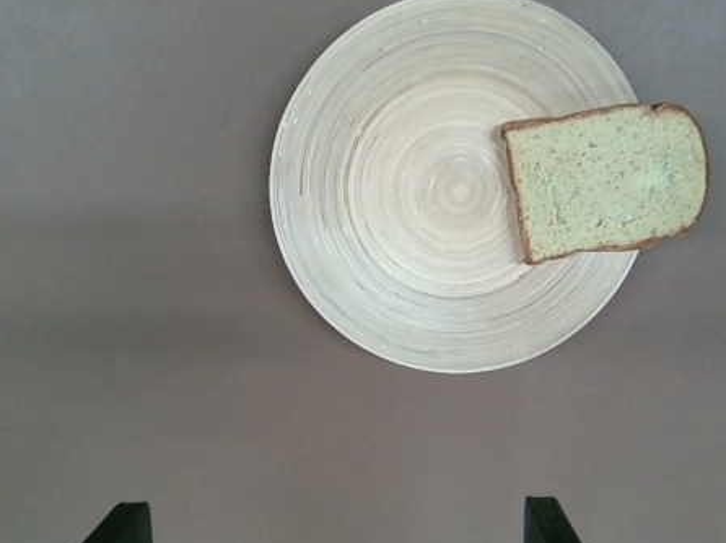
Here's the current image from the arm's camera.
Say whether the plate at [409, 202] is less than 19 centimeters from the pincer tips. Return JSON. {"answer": false}
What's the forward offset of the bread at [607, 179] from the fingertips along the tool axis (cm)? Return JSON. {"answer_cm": 32.7}
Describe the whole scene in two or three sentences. A slice of bread with a brown crust rests on the right side of a round, whitish plate, partly hanging over its rim. The plate has a pattern of concentric rings and sits on a plain grayish-brown surface. Two dark gripper tips are visible at the bottom edge of the view.
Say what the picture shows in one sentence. A slice of bread lies partly over the edge of a round, pale plate on a plain grayish-brown surface, with two dark gripper tips at the bottom of the view.
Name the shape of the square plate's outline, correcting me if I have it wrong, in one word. Round
